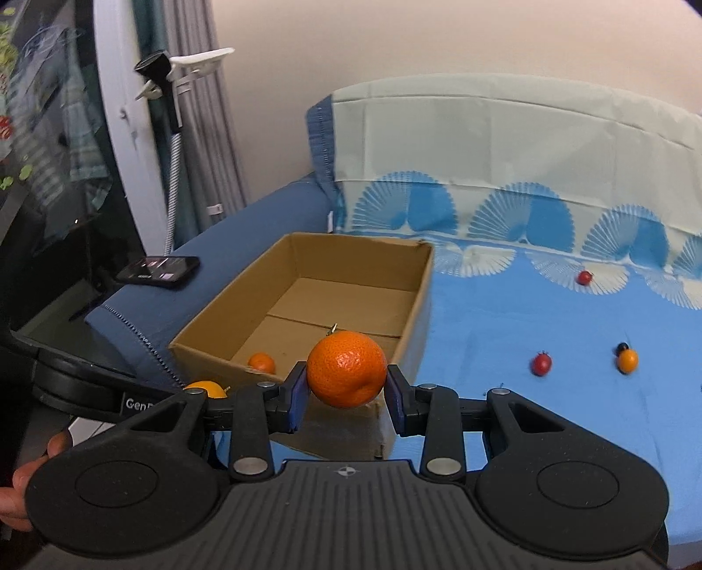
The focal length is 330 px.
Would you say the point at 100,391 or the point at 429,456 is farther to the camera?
the point at 100,391

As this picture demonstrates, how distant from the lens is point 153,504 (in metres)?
0.040

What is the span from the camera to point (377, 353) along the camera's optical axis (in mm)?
132

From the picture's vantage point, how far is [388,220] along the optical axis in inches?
32.22

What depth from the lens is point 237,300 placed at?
0.508 m

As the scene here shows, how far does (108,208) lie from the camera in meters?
1.226

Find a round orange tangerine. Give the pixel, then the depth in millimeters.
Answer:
(346, 370), 124 millimeters

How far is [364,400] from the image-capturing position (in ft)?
0.424

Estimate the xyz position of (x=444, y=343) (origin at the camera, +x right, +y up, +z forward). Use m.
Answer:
(0.158, -0.082, 0.523)

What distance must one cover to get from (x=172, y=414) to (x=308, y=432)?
0.978ft

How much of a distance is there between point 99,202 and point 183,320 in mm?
1300

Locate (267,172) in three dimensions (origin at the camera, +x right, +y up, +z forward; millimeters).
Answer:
(-299, 451, 1147)

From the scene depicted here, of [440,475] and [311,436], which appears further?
[311,436]

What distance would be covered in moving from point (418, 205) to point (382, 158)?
0.147m

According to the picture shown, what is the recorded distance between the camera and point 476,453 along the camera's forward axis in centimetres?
34.0

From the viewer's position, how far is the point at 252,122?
104.7 centimetres

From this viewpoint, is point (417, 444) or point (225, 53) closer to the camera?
point (417, 444)

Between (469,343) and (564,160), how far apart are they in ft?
1.628
